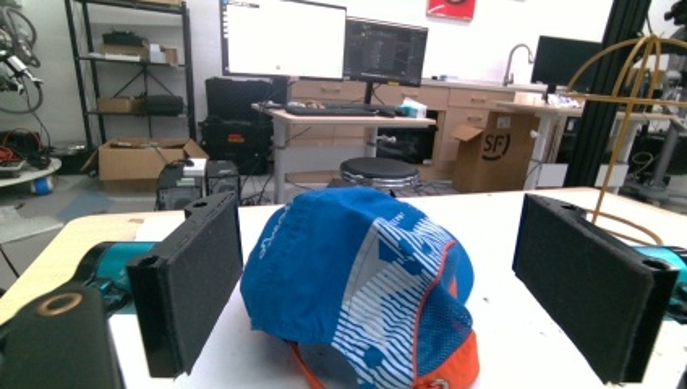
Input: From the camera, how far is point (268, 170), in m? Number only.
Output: 2.89
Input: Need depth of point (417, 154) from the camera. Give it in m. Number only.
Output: 3.01
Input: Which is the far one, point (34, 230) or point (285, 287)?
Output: point (34, 230)
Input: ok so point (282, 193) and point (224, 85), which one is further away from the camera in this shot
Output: point (224, 85)
